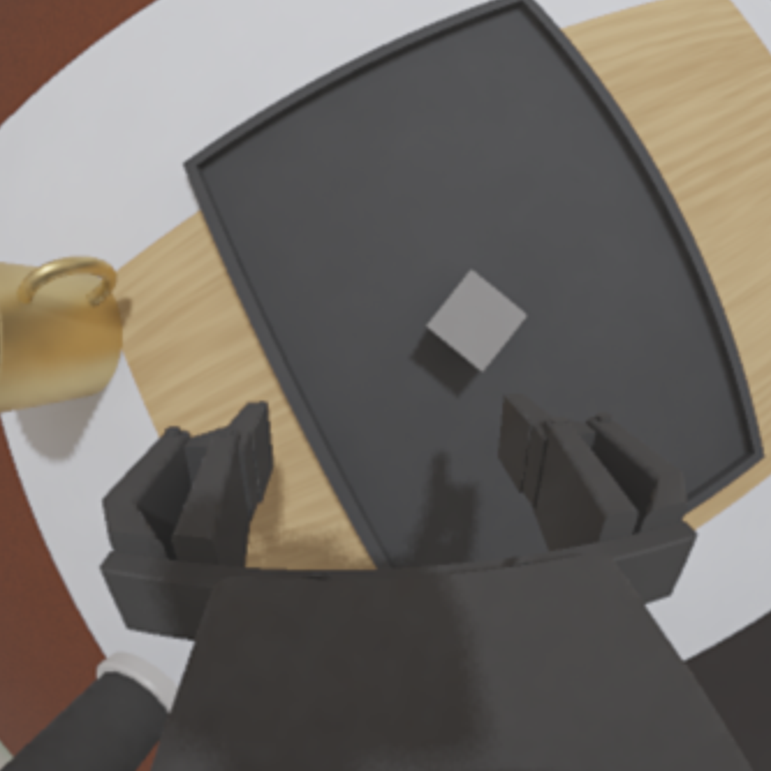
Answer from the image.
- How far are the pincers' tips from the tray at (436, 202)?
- 13.1 centimetres
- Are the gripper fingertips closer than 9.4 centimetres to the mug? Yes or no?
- no
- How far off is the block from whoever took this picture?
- 18.6 centimetres
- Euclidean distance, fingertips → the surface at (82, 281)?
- 21.9 centimetres
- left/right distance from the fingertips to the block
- right 4.2 centimetres
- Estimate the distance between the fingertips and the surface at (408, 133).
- 16.3 centimetres
